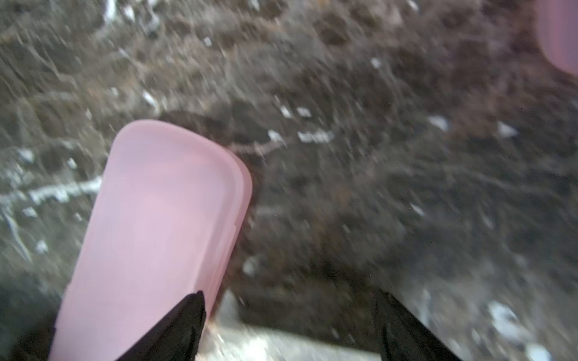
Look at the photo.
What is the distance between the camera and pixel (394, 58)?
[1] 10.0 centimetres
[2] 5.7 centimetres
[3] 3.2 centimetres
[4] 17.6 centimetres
1
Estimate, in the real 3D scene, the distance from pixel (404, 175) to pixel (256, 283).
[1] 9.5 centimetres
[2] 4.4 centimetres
1
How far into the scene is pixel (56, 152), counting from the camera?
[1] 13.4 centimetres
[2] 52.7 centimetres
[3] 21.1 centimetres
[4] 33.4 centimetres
1
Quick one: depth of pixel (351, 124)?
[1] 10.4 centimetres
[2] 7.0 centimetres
1
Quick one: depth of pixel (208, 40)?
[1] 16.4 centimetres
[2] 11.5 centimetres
2
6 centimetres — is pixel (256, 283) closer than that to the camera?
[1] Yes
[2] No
2
